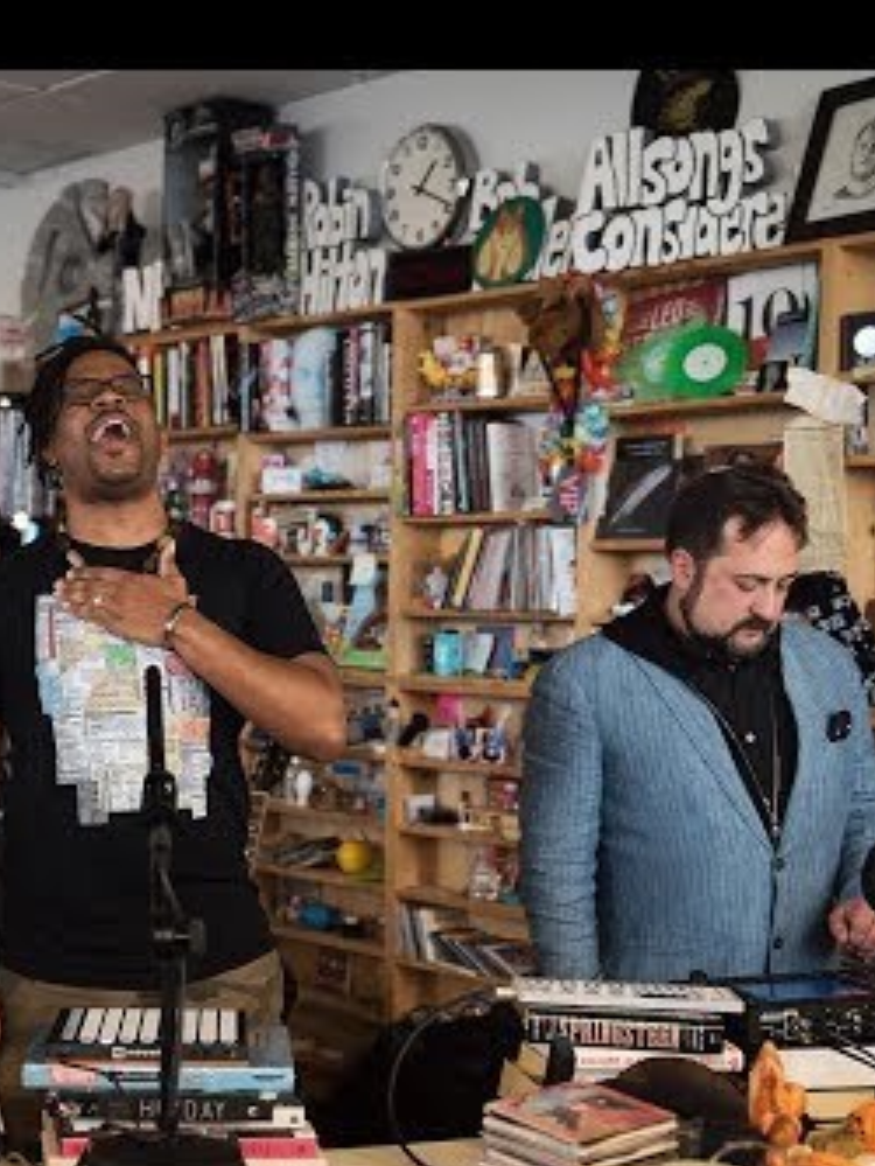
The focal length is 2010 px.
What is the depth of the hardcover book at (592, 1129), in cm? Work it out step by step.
Endpoints: (491, 1104), (675, 1146)
Physical span ≈ 21.0 cm
Span in the image = √((675 - 491)² + (1146 - 1104)²) = 189 px
Distance from the camera = focal length × physical span / span in the image = 2010 × 21.0 / 189 = 223.3 cm
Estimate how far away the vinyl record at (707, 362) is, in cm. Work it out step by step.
Endpoints: (667, 362), (748, 362)
Physical span ≈ 22.4 cm
Span in the image = 748 - 667 = 81 px
Distance from the camera = focal length × physical span / span in the image = 2010 × 22.4 / 81 = 555.9 cm
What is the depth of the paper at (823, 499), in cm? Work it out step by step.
Endpoints: (813, 418), (816, 570)
Physical span ≈ 39.0 cm
Span in the image = √((816 - 813)² + (570 - 418)²) = 152 px
Distance from the camera = focal length × physical span / span in the image = 2010 × 39.0 / 152 = 515.7 cm
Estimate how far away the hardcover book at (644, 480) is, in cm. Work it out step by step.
Endpoints: (654, 433), (631, 540)
Physical span ≈ 31.0 cm
Span in the image = √((654 - 631)² + (540 - 433)²) = 109 px
Distance from the camera = focal length × physical span / span in the image = 2010 × 31.0 / 109 = 571.7 cm
